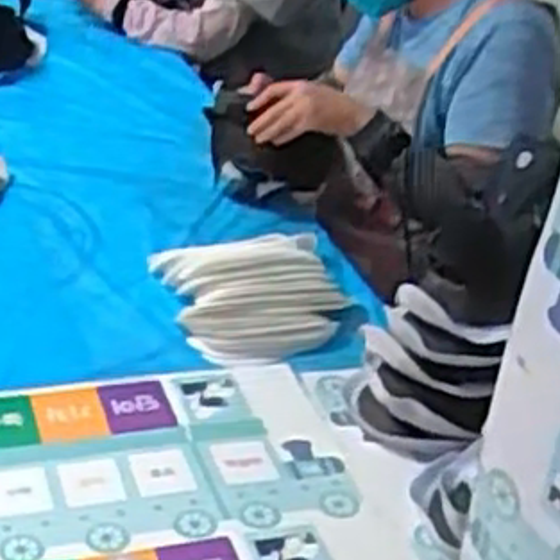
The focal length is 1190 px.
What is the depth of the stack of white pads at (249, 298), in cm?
148.7
